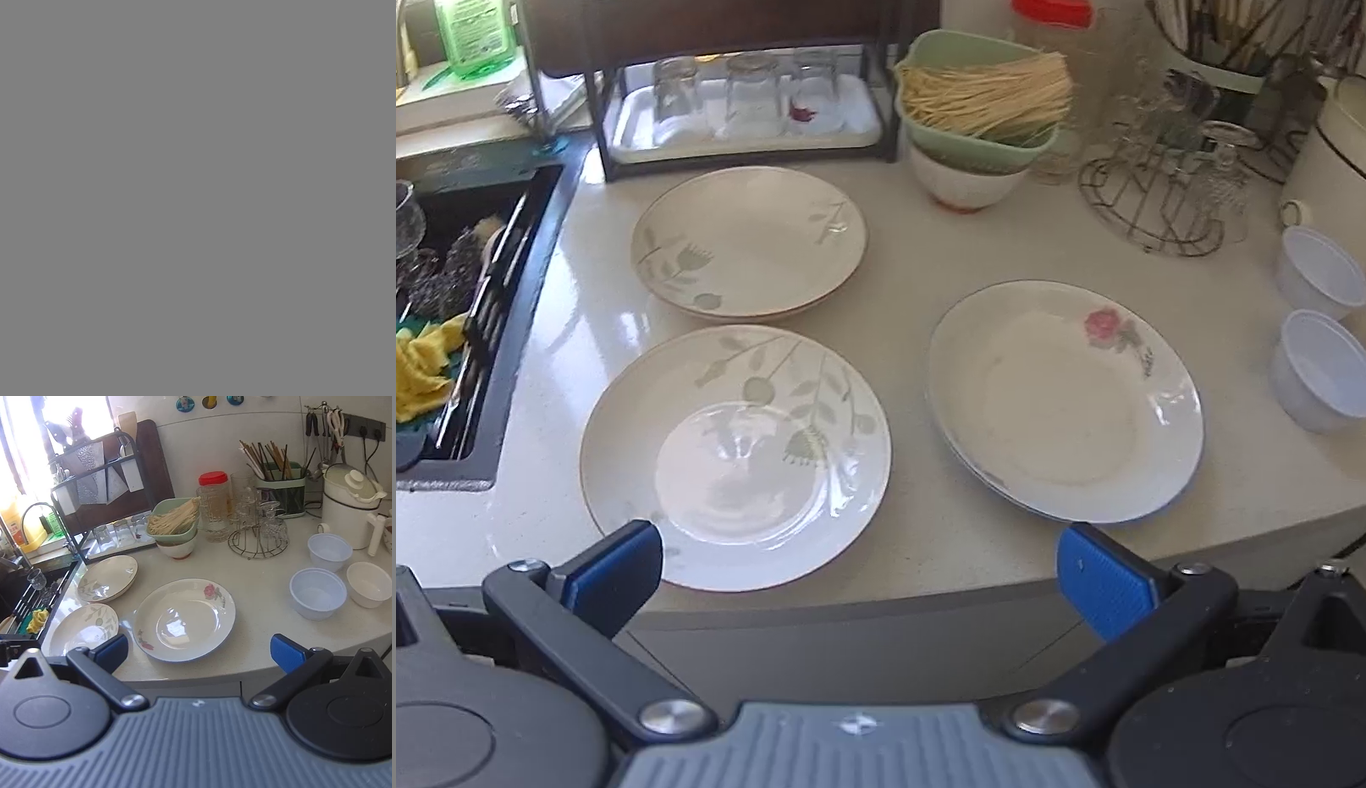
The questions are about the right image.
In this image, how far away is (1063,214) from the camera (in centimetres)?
58.4

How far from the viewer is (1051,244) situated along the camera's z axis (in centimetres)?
55.2

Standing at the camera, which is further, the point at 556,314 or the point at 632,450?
the point at 556,314

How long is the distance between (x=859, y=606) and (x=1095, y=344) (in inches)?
10.45

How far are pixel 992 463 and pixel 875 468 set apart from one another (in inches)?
3.18

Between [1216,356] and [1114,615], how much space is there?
0.46m

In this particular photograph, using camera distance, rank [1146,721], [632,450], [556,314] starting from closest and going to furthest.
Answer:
[1146,721] → [632,450] → [556,314]

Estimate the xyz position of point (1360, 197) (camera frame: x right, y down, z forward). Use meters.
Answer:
(0.531, -0.211, 0.524)

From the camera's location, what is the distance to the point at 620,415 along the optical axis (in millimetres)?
372

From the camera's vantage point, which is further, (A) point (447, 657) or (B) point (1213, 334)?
(B) point (1213, 334)

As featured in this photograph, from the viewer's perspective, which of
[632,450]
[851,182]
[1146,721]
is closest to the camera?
[1146,721]

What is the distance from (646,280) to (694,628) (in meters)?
0.25

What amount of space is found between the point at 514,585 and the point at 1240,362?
0.56 metres

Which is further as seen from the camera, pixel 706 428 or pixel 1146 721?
pixel 706 428

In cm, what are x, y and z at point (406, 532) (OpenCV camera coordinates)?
(-31.3, 9.4, 32.5)

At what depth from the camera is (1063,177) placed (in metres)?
0.61

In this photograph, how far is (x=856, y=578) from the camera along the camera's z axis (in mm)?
354

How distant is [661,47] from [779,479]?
1.490 feet

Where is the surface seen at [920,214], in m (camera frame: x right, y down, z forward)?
(0.037, -0.163, 0.558)

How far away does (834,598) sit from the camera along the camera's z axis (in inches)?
13.60

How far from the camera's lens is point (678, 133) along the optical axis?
0.59m

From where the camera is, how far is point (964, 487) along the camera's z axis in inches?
15.61

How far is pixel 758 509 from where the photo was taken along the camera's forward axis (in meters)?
0.37
